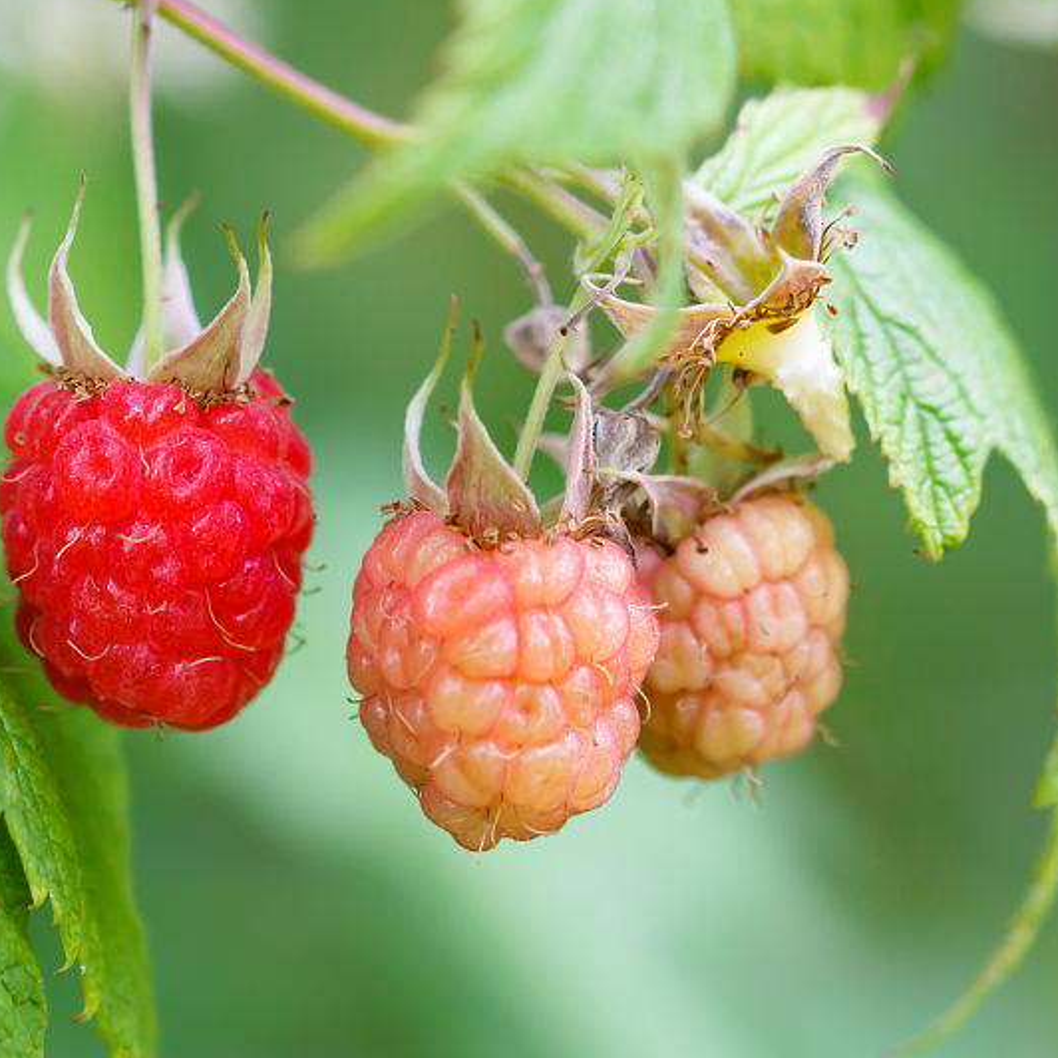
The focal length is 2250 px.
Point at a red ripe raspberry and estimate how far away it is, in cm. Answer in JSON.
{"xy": [156, 543], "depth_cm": 12.5}
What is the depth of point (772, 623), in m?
0.130
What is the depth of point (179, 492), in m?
0.125
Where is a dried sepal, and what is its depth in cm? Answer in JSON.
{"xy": [181, 329], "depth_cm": 13.2}
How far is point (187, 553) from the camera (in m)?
0.126
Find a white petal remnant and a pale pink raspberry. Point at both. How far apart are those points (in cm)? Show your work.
White petal remnant: at (798, 374), depth ~ 12.4 cm
Pale pink raspberry: at (500, 673), depth ~ 11.9 cm
Offset in the image plane ~ 2.3 cm
Depth offset = 12.4 - 11.9 = 0.5 cm
Distance = sqrt(offset in the image plane**2 + depth offset**2) = sqrt(2.3**2 + 0.5**2) = 2.4 cm
